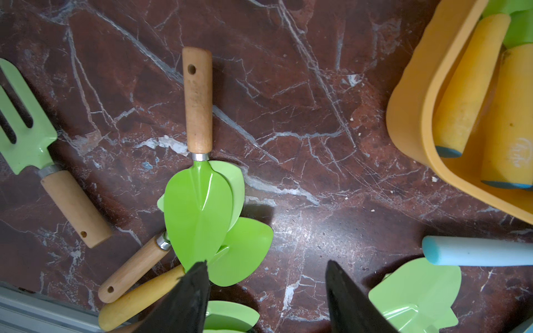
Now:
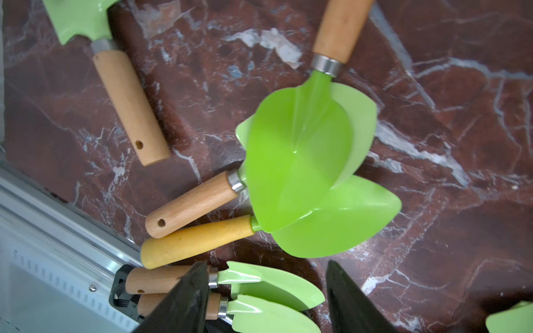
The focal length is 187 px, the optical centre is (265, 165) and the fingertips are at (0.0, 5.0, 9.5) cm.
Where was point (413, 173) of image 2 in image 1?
[283, 204]
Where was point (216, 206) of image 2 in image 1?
[152, 264]
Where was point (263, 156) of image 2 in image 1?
[179, 218]
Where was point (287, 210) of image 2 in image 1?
[203, 253]
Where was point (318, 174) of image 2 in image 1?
[218, 222]
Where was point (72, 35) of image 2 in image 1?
[23, 168]
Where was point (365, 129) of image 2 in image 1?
[238, 186]
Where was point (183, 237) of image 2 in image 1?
[132, 296]
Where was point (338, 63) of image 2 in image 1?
[203, 154]
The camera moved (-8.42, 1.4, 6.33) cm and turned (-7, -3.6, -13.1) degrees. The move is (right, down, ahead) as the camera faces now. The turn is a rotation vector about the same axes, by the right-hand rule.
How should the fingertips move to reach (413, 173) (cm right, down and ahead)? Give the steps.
Same point in image 1: (283, 204)
Lens distortion: small
Without the rotation = (283, 204) rotated by (7, 3.6, 13.1) degrees = (288, 185)
Parallax in x = 288 − 413 = -125 px
Pixels from centre = 288 − 265 = 23 px
Depth = (focal length × move right − pixels from centre × move ahead) / parallax = (187 × (-8.42) − 23 × 6.33) / (-125) = (-1574.54 − 145.59) / (-125) = -1720.13 / (-125) = 13.8 cm
Right of the camera = (x − centre x) × depth / focal length = (413 − 265) × 13.8 / 187 = 10.9 cm
Down from the camera = (y − centre y) × depth / focal length = (173 − 165) × 13.8 / 187 = 0.6 cm
Offset = (right, down, depth) − fingertips = (10.9, 0.6, 13.8) − (0.0, 5.0, 9.5) = (10.9, -4.4, 4.3) cm
If I closed now, would that point be between the fingertips? no
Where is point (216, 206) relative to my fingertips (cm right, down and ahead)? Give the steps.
Same point in image 1: (152, 264)
Lens distortion: small
Without the rotation = (152, 264) rotated by (7, 3.6, 13.1) degrees = (157, 210)
Parallax in x = 157 − 216 = -59 px
Pixels from centre = 157 − 265 = -108 px
Depth = (focal length × move right − pixels from centre × move ahead) / parallax = (187 × (-8.42) − (-108) × 6.33) / (-59) = (-1574.54 − (-683.64)) / (-59) = -890.9 / (-59) = 15.1 cm
Right of the camera ≈ -4.0 cm
Down from the camera ≈ 3.0 cm
Offset = (right, down, depth) − fingertips = (-4.0, 3.0, 15.1) − (0.0, 5.0, 9.5) = (-4.0, -2.0, 5.6) cm
If I closed now, would that point be between the fingertips? no
